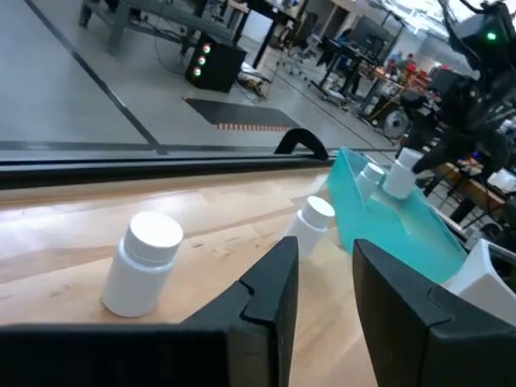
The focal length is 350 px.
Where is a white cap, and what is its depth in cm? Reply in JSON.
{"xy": [153, 238], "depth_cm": 22.8}
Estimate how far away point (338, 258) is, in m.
0.470
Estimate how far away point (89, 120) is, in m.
2.097
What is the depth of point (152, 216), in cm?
24.4
